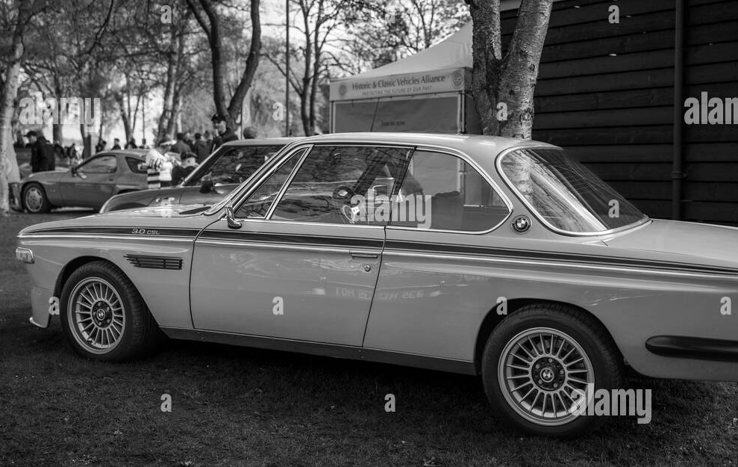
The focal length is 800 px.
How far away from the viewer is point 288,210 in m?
4.95

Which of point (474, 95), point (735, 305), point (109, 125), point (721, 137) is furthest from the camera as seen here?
point (109, 125)

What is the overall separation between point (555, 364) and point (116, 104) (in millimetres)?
63680

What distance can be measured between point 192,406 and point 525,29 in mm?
4132

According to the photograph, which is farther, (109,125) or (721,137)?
(109,125)

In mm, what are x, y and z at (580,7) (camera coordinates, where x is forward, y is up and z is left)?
(10283, 2908, -2718)

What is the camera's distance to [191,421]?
14.8 feet

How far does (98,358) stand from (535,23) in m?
4.36

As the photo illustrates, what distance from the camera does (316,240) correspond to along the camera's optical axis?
474 cm

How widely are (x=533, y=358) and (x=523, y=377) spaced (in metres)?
0.12

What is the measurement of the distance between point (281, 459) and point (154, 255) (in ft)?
6.30

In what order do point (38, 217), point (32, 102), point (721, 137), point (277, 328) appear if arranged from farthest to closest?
1. point (32, 102)
2. point (38, 217)
3. point (721, 137)
4. point (277, 328)

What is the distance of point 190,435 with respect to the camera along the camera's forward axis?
4298mm

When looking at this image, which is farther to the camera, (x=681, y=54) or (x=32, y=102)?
(x=32, y=102)

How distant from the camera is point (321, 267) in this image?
15.5 ft

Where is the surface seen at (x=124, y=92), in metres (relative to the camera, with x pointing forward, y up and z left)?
(49.68, 8.64, 14.94)

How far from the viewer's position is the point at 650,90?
31.7 feet

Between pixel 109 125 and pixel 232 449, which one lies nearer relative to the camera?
pixel 232 449

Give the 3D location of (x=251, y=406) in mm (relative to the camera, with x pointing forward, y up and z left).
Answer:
(4753, -1021, 693)

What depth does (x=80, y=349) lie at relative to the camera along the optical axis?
18.5ft

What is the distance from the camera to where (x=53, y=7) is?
17.2m

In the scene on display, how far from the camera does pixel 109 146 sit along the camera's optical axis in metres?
58.8

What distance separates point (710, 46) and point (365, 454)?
7.14 metres
